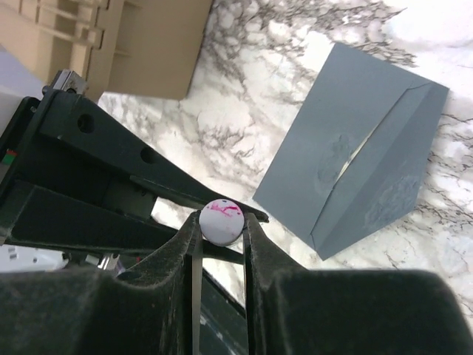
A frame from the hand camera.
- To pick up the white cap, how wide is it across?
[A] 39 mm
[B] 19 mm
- [B]
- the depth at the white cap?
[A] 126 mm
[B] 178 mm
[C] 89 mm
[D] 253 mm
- [A]
